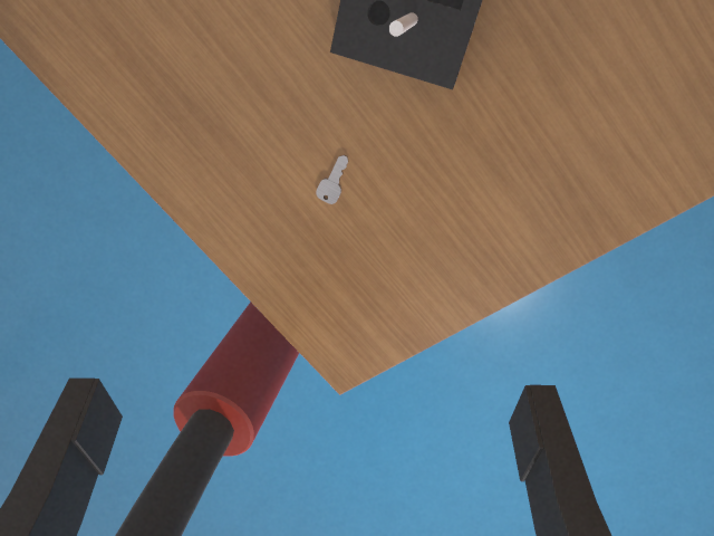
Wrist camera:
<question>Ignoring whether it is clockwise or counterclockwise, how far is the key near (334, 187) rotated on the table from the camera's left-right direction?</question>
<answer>Roughly 65 deg.</answer>
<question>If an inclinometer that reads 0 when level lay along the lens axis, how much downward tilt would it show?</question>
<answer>Roughly 59 deg.</answer>
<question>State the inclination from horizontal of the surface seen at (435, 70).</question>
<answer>Roughly 0 deg.</answer>
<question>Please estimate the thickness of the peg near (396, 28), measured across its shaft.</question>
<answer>Roughly 0.8 centimetres.</answer>
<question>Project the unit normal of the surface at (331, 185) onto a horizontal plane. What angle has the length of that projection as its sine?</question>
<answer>Roughly 2 deg.</answer>
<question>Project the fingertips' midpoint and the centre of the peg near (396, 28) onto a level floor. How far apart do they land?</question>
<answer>Roughly 6.6 centimetres.</answer>
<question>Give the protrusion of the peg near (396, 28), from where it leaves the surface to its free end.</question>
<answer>Roughly 6.0 centimetres.</answer>
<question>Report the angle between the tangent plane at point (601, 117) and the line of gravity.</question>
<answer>Roughly 90 deg.</answer>
